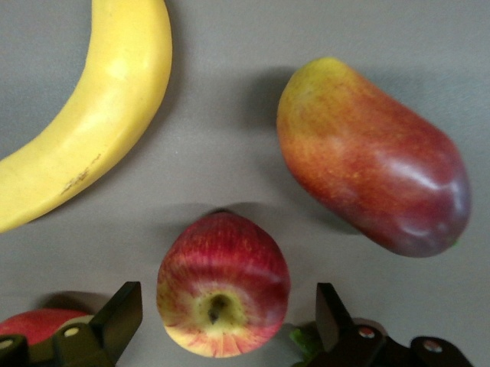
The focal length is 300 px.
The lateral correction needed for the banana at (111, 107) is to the left.
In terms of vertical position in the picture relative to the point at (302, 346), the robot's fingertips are further up.
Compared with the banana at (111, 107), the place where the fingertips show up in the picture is lower.
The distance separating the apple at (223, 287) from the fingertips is 0.030m.
